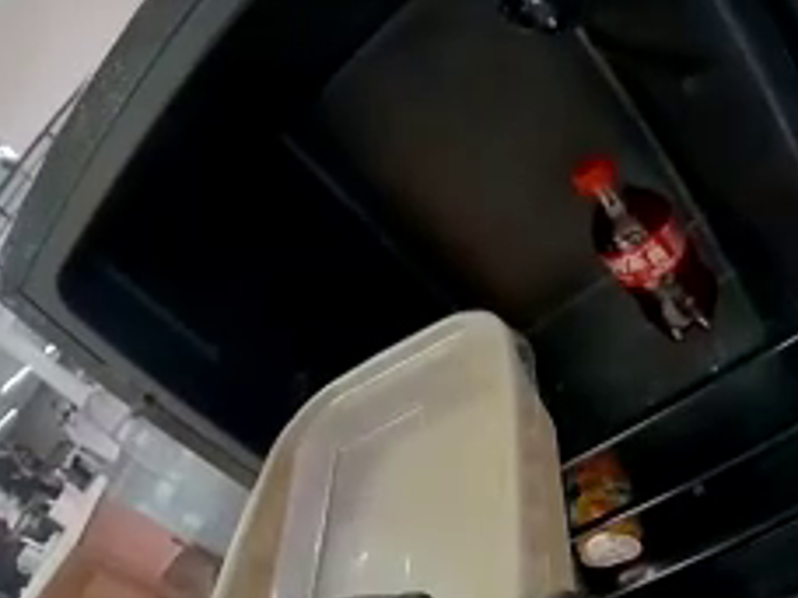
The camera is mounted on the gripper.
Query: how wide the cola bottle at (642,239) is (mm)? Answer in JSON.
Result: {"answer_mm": 66}
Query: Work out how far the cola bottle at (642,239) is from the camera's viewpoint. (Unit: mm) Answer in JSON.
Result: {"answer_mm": 377}
